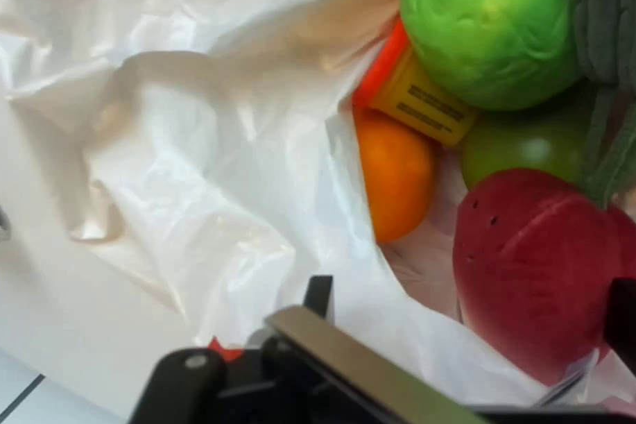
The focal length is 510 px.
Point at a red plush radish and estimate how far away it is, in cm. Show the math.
Position in the image: (544, 248)
Edges: (485, 339), (588, 198)
Size in pixels = sqrt((588 - 485)^2 + (339 - 198)^2) = 175 px
True size ≈ 5.8 cm
Depth = focal length * true size / size in pixels = 510 * 5.8 / 175 = 16.9 cm
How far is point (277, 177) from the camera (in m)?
0.217
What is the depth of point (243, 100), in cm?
21.9
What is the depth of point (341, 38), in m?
0.218
